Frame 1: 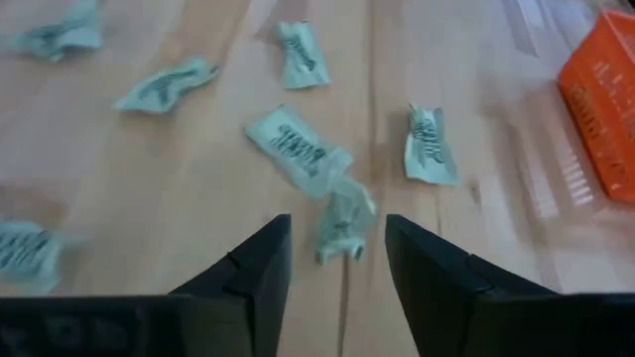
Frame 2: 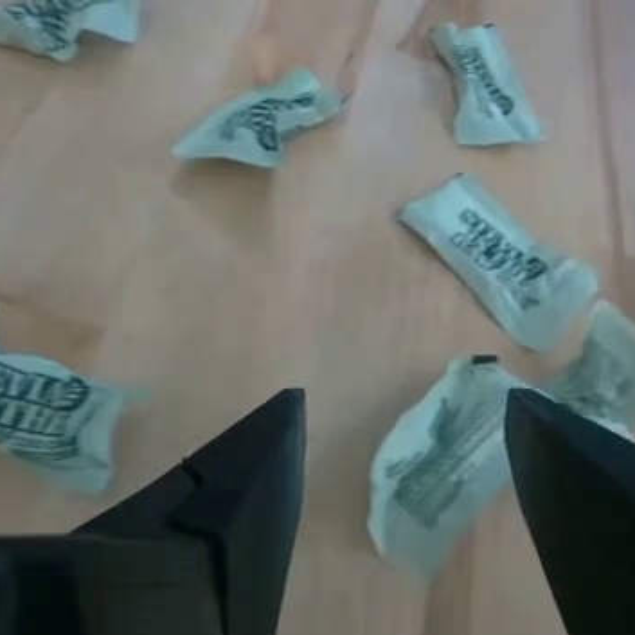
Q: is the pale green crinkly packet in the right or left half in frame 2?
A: right
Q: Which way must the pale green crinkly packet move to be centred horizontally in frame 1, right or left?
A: right
